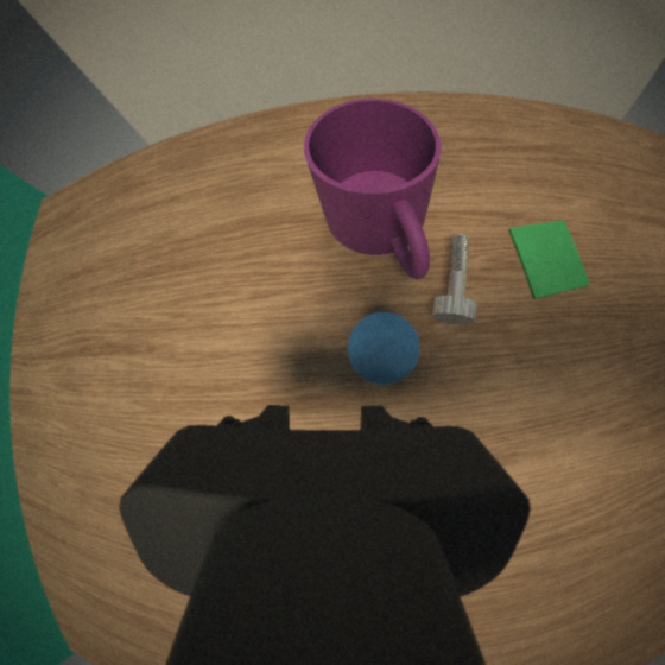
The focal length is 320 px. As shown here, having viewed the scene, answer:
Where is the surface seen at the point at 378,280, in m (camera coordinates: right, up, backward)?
(0.032, 0.037, -0.226)

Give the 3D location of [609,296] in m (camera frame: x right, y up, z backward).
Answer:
(0.229, 0.030, -0.197)

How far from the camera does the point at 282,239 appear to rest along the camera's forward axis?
0.242m

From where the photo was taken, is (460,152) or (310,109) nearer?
(460,152)

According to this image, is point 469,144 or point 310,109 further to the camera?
point 310,109

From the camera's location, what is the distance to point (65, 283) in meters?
0.275

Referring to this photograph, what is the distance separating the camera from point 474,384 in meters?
0.204

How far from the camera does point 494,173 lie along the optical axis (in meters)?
0.228

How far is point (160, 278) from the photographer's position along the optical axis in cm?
25.3

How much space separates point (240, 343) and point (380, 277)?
4.44 inches

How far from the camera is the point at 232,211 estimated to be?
254mm

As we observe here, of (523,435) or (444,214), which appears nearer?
(523,435)

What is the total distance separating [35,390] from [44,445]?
6.6 centimetres

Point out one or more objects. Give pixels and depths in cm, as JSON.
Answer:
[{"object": "mug", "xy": [375, 160], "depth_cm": 22.4}, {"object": "tile", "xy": [549, 258], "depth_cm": 20.6}, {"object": "cylinder", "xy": [384, 348], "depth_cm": 16.1}, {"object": "bolt", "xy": [454, 303], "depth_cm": 18.7}]

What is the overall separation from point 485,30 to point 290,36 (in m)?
0.349

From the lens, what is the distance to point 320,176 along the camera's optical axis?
6.20 inches

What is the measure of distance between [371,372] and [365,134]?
16.2 centimetres

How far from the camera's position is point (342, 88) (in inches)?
20.69
